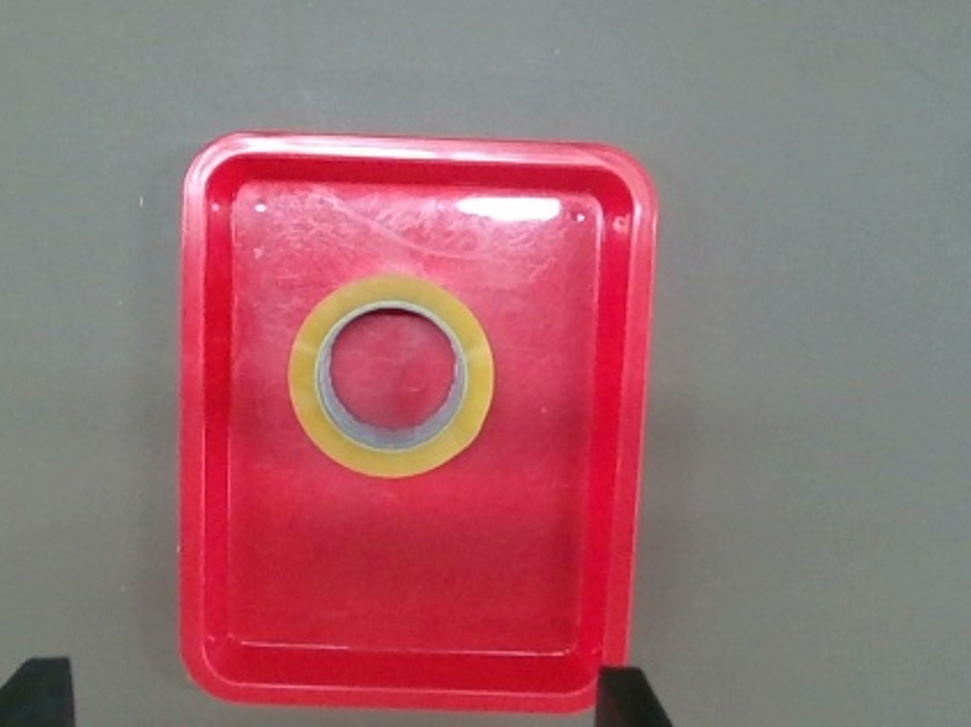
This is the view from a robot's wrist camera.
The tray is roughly 10.4 inches across.
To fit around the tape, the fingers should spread 4.4 inches.
